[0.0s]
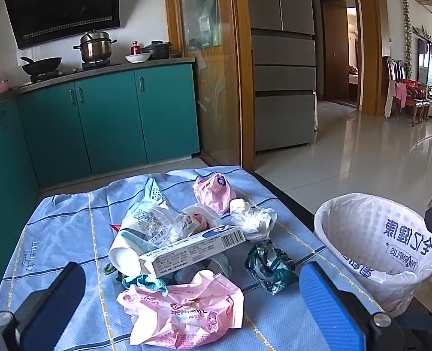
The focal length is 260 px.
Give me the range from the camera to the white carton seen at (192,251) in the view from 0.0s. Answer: 296 mm
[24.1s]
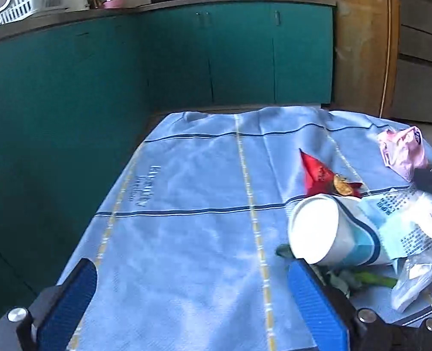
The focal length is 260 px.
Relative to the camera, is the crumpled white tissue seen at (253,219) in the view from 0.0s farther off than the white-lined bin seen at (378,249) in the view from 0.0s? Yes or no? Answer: No
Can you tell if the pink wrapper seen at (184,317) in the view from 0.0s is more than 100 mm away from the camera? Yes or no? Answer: Yes
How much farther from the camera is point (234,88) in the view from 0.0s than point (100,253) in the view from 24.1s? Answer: 1166 mm
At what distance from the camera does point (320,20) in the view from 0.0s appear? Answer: 4074 mm
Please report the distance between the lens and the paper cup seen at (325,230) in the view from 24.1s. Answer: 175 mm
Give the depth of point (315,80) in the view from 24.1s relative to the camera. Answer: 1649 mm
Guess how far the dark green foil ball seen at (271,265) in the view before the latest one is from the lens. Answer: 316 mm
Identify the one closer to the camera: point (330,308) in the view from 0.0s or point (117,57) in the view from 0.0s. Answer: Point (330,308) in the view from 0.0s
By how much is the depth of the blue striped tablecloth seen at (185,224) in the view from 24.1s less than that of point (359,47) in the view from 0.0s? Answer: 3426 mm
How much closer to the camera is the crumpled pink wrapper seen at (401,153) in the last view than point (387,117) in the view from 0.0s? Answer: 3232 mm
